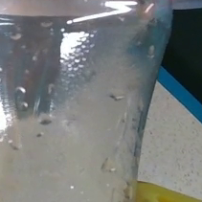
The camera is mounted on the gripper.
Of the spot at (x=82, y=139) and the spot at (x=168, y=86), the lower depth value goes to the spot at (x=82, y=139).
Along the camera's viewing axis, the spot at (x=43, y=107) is 6.8 cm out.
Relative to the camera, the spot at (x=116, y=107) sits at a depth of 7.5 cm.
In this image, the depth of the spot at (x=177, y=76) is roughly 73.9 cm.
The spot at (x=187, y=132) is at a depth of 64.3 cm.
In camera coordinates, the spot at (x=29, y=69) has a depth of 6.7 cm.
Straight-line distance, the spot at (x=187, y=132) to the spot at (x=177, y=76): 13.7 cm.
